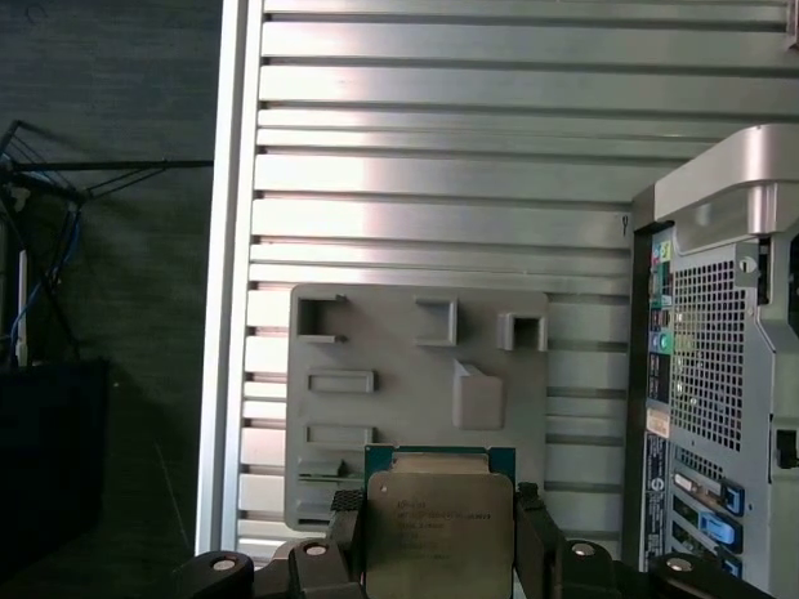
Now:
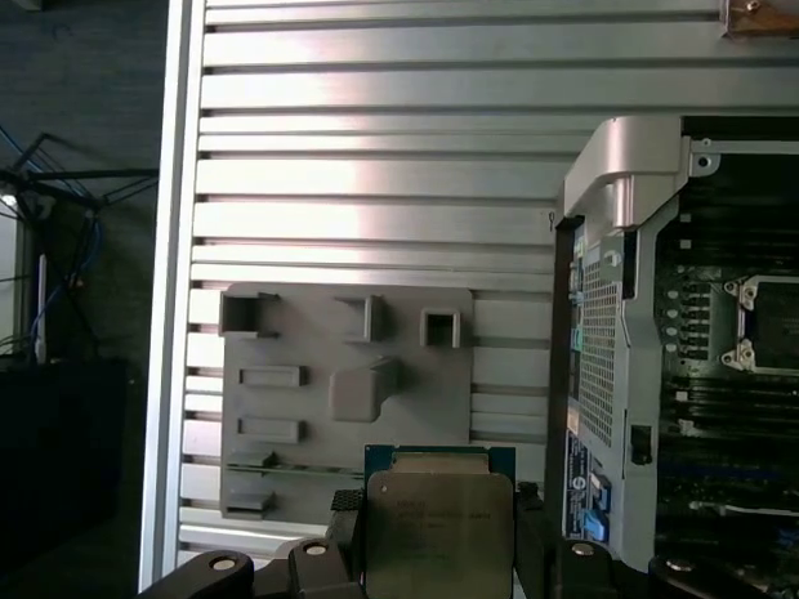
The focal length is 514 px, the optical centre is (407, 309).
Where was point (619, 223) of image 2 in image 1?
[756, 230]
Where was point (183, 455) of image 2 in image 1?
[241, 465]
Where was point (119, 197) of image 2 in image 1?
[104, 191]
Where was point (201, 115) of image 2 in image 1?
[259, 107]
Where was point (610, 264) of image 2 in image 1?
[745, 270]
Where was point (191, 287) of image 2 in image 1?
[249, 288]
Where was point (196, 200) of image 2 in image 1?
[254, 196]
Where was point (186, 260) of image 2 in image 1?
[244, 260]
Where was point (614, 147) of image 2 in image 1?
[754, 155]
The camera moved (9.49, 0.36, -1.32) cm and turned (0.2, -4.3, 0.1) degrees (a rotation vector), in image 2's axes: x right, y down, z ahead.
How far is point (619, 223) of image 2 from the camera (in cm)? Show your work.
Same point in image 1: (756, 230)
Lens distortion: small
Corrected for the turn = (756, 230) rotated by (-0.2, 4.3, -0.1) degrees = (815, 227)
Shift in x = 815 − 619 = 196 px
Pixels from centre = 815 − 407 = 408 px
Depth = (focal length × move right − pixels from centre × move ahead) ÷ shift = (514 × 9.49 − 408 × (-1.32)) ÷ 196 = (4877.86 − (-538.56)) ÷ 196 = 5416.42 ÷ 196 = 27.6 cm
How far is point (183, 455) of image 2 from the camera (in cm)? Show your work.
Same point in image 1: (241, 465)
Lens distortion: small
Corrected for the turn = (241, 465) rotated by (-0.2, 4.3, -0.1) degrees = (283, 464)
Shift in x = 283 − 183 = 100 px
Pixels from centre = 283 − 407 = -124 px
Depth = (focal length × move right − pixels from centre × move ahead) ÷ shift = (514 × 9.49 − (-124) × (-1.32)) ÷ 100 = (4877.86 − 163.68) ÷ 100 = 4714.18 ÷ 100 = 47.1 cm
